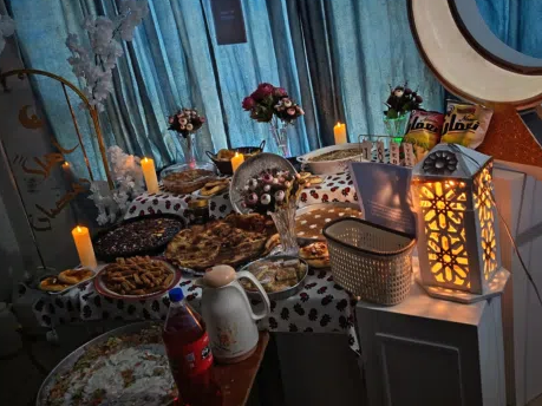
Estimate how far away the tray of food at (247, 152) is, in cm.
236.3
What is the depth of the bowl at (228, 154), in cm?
236.3
